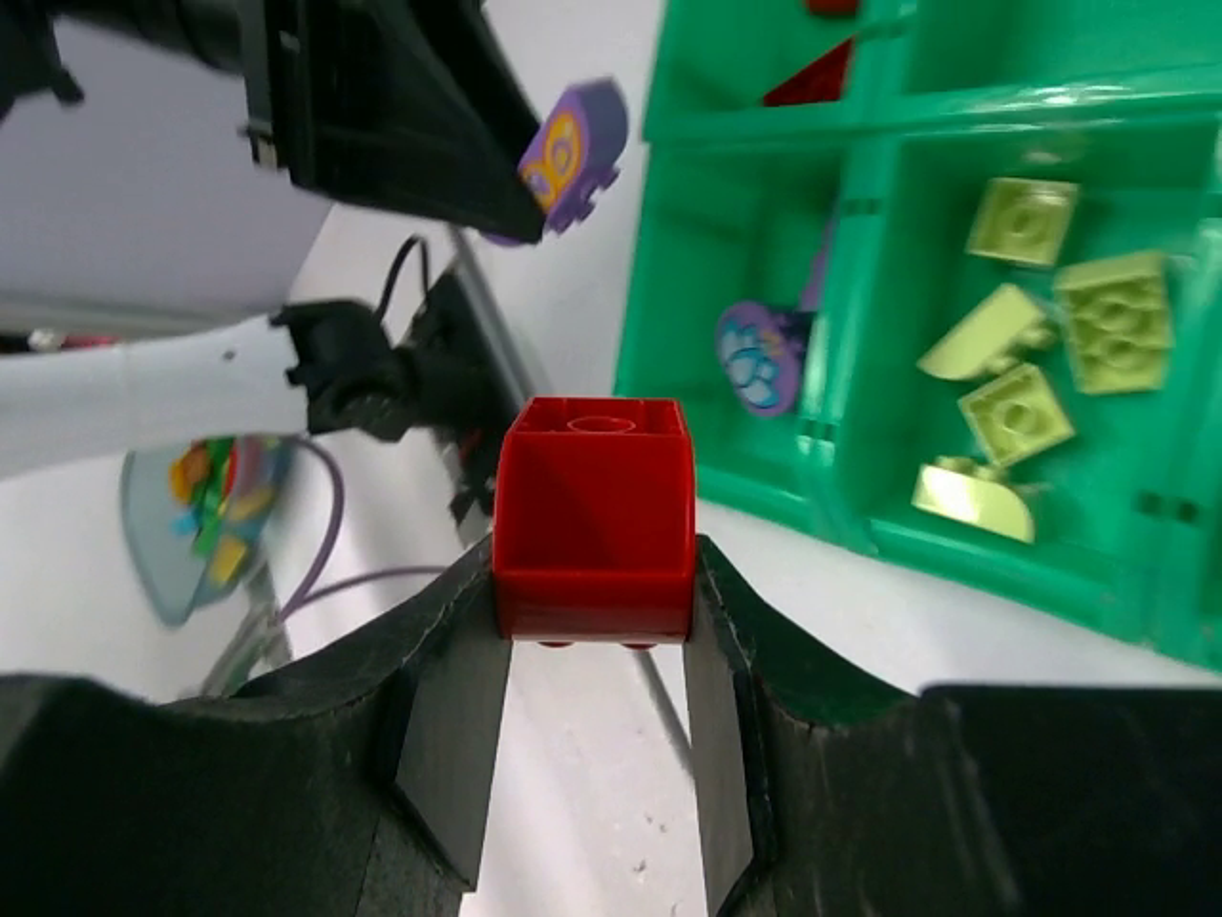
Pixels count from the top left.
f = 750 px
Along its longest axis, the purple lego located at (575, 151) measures 4.6 cm.
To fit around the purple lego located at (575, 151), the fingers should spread 2.9 cm.
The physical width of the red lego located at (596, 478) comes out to 3.3 cm.
